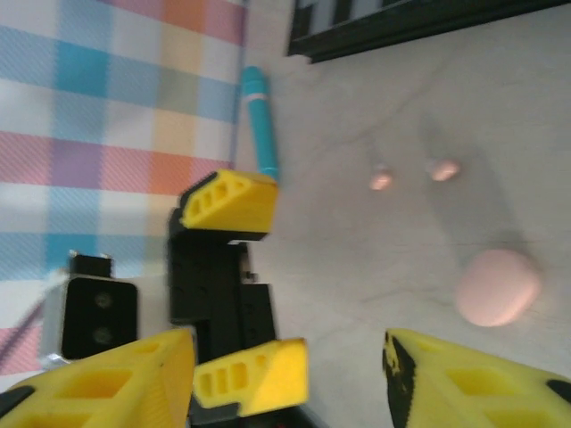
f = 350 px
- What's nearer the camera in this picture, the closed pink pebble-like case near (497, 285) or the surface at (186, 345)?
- the surface at (186, 345)
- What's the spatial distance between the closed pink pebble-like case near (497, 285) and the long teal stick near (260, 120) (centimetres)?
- 43.4 centimetres
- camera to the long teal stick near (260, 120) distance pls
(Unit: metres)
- 0.586 metres
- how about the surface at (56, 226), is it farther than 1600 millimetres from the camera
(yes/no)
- no
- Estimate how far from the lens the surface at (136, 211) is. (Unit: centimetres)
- 71.4 centimetres
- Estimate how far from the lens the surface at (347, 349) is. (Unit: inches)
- 16.0 inches
